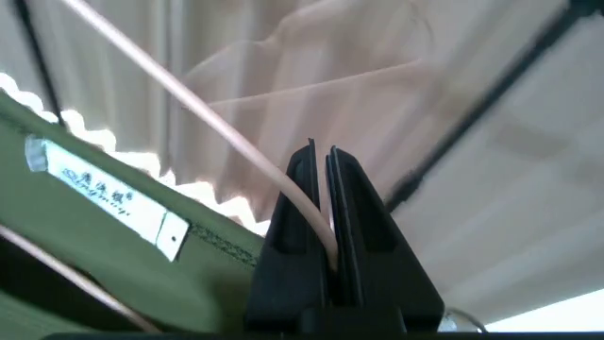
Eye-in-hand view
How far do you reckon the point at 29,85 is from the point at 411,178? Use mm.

1277 millimeters.

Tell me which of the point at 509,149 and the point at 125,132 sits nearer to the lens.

The point at 509,149.

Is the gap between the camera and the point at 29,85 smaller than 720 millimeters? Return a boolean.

False

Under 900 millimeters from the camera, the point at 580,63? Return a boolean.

True

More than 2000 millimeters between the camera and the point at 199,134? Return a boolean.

False

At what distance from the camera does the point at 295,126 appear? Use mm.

852 millimeters.

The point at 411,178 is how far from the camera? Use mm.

886 millimeters.

